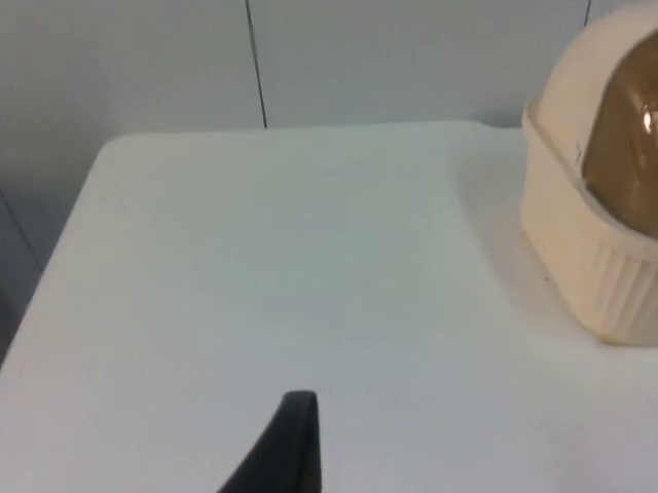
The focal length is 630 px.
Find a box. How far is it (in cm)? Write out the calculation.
Location: (591, 258)
Edges: (589, 27), (589, 329)
Span in pixels = 329 - 27 = 302 px
True span ≈ 25.4 cm
Distance = focal length * true span / span in pixels = 630 * 25.4 / 302 = 53.0 cm
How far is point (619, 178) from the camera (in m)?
0.491
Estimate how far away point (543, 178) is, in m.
0.591
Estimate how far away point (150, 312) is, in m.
0.598
